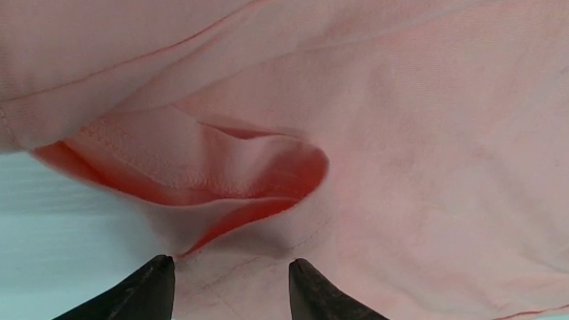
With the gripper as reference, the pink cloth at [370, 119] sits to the right.
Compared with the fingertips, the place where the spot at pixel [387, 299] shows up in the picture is lower.
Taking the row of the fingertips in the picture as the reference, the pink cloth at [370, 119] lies above it.
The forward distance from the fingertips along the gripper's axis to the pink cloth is 42 mm.
